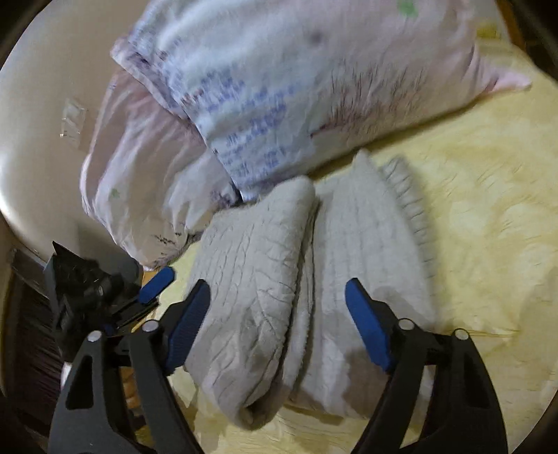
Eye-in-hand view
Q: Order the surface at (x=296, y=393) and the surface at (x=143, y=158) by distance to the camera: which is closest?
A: the surface at (x=296, y=393)
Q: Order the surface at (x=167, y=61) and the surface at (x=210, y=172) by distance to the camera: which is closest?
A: the surface at (x=167, y=61)
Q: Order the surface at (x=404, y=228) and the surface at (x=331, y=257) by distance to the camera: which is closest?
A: the surface at (x=404, y=228)
